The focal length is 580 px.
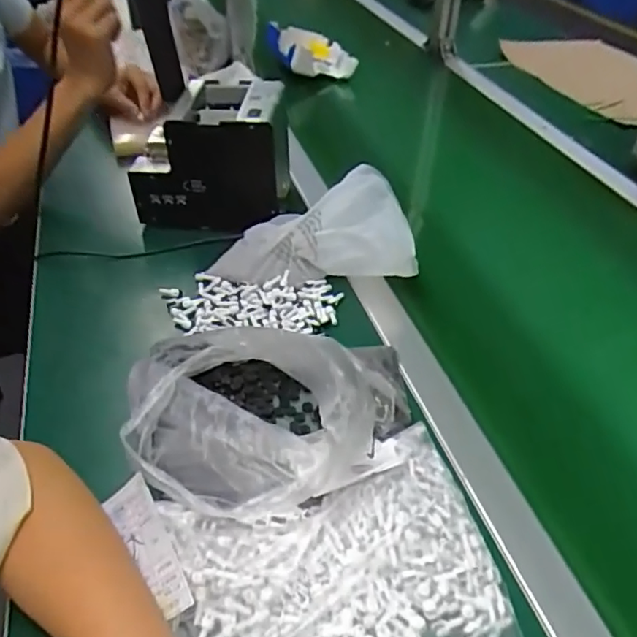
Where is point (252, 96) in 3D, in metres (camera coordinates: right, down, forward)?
(-0.080, -0.267, 0.705)

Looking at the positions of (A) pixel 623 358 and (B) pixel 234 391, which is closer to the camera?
(B) pixel 234 391

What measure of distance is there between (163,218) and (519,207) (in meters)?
0.613

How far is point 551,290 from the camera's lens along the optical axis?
1050mm

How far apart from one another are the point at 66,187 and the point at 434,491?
0.711m

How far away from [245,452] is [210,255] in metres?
0.324

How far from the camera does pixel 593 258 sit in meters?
0.975

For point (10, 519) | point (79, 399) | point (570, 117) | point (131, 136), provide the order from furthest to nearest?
1. point (570, 117)
2. point (131, 136)
3. point (79, 399)
4. point (10, 519)

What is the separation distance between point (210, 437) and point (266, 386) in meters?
0.095

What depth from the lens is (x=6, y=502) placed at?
374mm

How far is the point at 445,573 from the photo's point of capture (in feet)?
1.339

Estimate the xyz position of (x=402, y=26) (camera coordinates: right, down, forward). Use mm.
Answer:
(207, -717, 1437)

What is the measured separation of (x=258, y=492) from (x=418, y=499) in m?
0.120

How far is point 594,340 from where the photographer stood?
3.417ft

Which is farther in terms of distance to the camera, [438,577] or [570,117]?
[570,117]

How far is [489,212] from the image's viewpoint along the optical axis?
3.509 ft

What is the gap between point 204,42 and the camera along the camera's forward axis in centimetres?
115.6

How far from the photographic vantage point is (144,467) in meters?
0.438

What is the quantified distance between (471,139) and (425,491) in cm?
78.9

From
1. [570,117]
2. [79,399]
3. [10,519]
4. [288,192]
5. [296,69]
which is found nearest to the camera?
[10,519]

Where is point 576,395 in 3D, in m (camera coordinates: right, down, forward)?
(0.486, 0.145, 1.100)

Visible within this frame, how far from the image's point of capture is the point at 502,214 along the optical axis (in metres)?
1.052

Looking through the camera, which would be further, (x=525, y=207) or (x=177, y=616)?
(x=525, y=207)
